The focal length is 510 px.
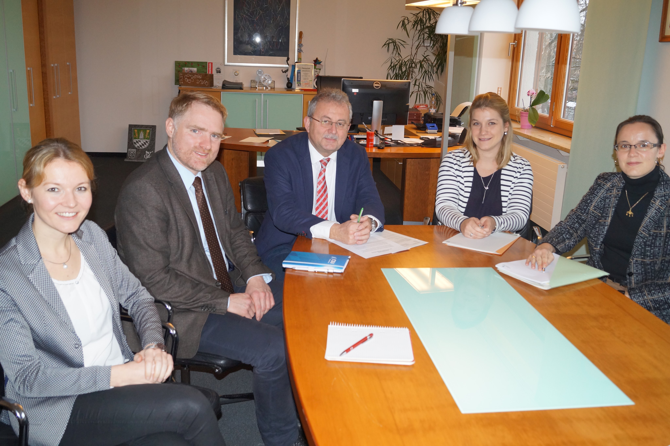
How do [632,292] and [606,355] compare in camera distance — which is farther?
[632,292]

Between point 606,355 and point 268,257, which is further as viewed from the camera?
point 268,257

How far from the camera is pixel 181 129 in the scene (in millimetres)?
1951

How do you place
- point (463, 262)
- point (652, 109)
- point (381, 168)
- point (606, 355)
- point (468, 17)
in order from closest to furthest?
point (606, 355) → point (463, 262) → point (468, 17) → point (652, 109) → point (381, 168)

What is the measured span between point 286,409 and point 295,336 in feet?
2.10

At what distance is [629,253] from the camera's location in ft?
7.23

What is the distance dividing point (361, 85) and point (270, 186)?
2423 mm

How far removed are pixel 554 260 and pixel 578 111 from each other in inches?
91.9

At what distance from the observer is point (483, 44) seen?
6129 millimetres

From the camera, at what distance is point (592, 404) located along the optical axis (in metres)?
1.11

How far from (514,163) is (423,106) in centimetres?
346

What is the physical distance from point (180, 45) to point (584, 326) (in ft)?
23.3

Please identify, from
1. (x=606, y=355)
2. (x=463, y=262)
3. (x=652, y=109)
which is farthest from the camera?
(x=652, y=109)

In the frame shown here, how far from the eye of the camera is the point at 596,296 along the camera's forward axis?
5.49 feet

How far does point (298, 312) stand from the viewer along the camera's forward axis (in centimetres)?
150

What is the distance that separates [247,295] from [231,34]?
6.21 m

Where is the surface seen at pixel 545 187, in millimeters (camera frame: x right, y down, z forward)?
(1871, -318, 4555)

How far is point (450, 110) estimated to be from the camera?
3832 mm

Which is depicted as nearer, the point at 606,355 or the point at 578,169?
the point at 606,355

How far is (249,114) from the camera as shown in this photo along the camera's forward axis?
23.2 feet

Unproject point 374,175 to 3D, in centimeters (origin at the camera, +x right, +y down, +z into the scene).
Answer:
(57, -67, 727)

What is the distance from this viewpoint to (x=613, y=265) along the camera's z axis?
2252mm

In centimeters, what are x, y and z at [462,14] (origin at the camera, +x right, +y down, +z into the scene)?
(59, -97, 239)
